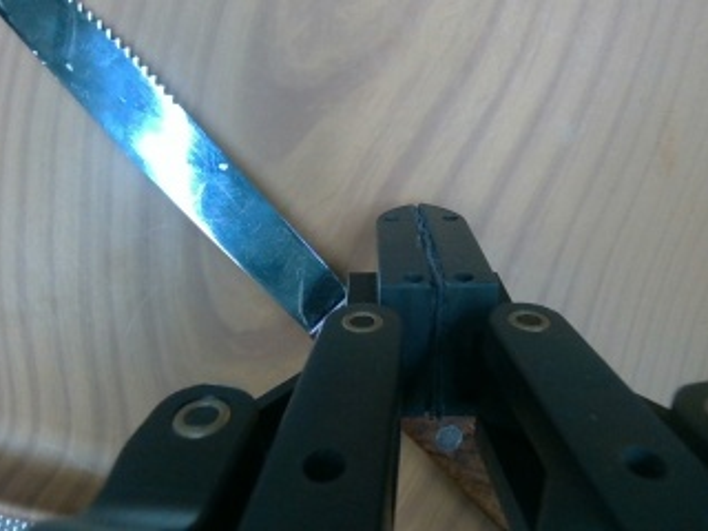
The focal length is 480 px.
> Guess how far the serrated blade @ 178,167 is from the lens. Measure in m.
0.104 meters
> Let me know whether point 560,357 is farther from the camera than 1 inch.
yes
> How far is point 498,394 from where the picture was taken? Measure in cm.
7.5 centimeters
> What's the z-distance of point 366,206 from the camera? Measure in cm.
10.6 centimeters
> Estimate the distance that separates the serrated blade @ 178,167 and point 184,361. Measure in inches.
1.7 inches
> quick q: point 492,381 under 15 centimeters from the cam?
yes
